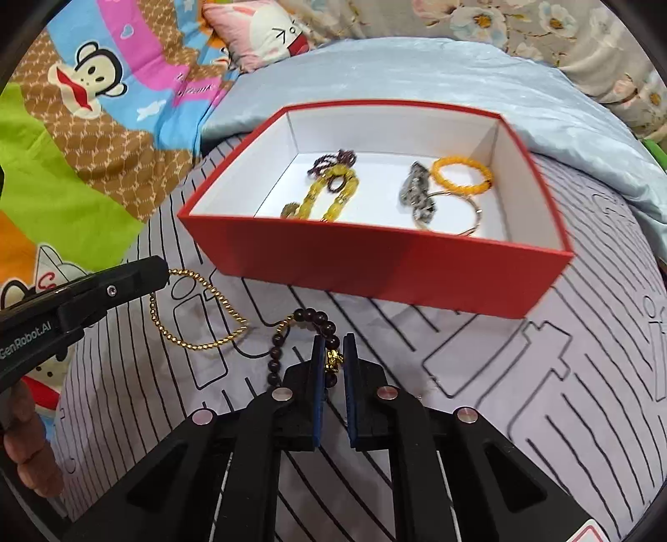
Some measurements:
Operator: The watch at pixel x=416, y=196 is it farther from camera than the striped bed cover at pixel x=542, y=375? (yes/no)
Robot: Yes
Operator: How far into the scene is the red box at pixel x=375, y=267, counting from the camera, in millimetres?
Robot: About 131 millimetres
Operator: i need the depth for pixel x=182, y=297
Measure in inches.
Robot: About 7.4 inches
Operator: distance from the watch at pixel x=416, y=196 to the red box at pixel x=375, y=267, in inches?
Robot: About 4.0 inches
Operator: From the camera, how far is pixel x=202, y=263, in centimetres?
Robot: About 20.6 centimetres
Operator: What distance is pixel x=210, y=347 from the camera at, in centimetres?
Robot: About 15.9 centimetres
